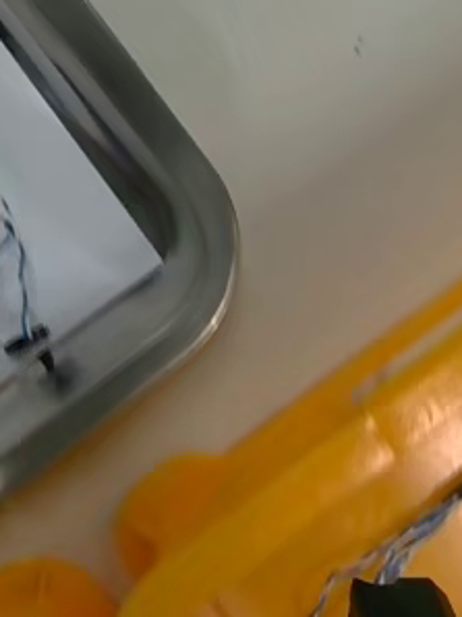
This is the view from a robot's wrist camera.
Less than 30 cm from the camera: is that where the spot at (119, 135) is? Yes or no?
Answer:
yes
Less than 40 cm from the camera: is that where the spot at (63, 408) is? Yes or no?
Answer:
yes
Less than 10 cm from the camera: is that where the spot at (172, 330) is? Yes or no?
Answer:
no
